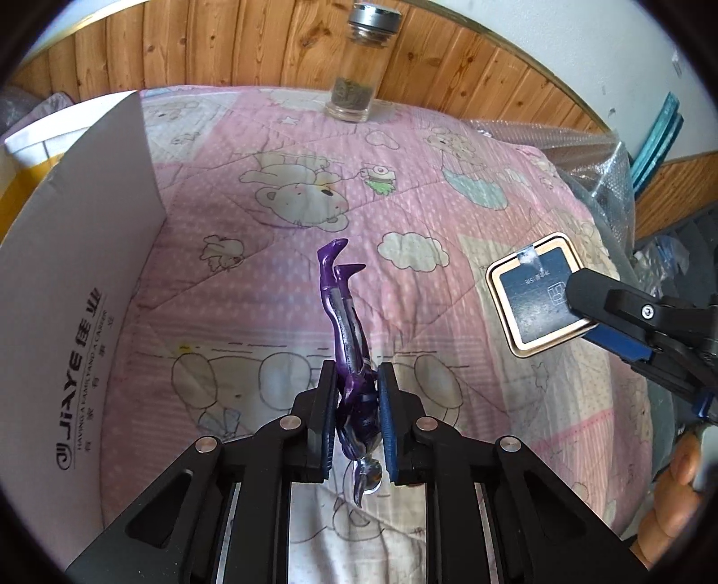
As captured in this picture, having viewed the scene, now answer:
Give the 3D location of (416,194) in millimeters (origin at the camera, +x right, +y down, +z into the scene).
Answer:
(66, -113, 283)

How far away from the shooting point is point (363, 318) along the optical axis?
0.194 metres

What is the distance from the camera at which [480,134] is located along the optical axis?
469 millimetres

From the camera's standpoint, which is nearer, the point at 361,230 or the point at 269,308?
the point at 269,308

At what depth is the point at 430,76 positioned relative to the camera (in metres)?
0.383

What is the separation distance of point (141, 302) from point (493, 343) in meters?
0.278

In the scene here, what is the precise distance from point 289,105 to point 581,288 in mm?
420

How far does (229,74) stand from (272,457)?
55.0 centimetres

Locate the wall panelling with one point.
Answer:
[189,50]

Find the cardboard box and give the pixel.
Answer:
(76, 279)

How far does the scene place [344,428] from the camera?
0.342 ft

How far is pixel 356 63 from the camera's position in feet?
0.892

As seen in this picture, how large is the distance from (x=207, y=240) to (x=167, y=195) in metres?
0.080

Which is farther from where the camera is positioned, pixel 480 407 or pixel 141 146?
pixel 480 407

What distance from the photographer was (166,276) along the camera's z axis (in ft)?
0.555

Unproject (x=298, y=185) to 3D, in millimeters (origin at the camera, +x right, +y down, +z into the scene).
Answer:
(-55, -107, 246)

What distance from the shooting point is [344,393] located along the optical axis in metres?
0.107

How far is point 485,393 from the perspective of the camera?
0.615 ft

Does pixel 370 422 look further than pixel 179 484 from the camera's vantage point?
Yes

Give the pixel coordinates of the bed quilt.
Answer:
[449,270]

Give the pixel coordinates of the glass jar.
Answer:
(357,77)
